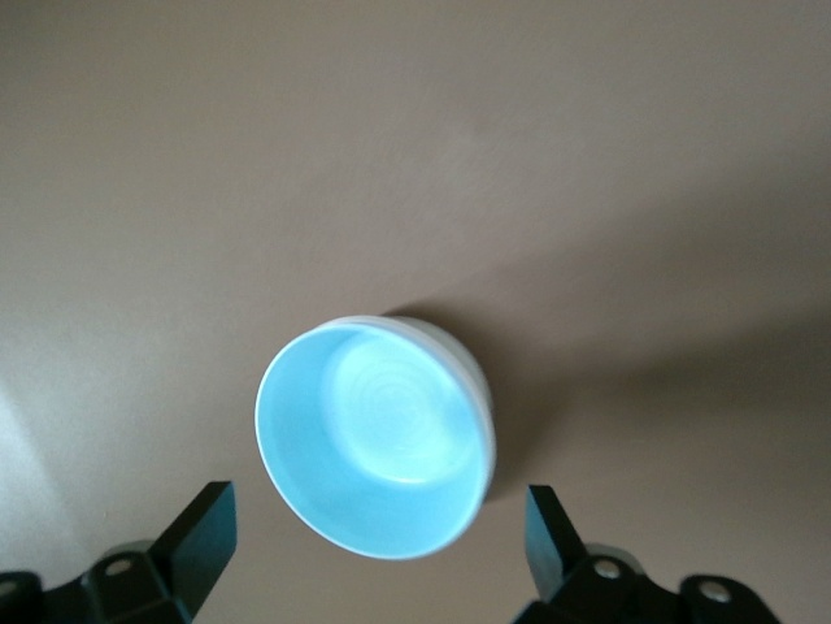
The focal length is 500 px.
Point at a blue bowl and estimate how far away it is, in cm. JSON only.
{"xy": [377, 441], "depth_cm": 28.3}
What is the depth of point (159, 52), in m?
0.302
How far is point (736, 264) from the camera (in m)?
0.218
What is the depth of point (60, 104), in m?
0.340
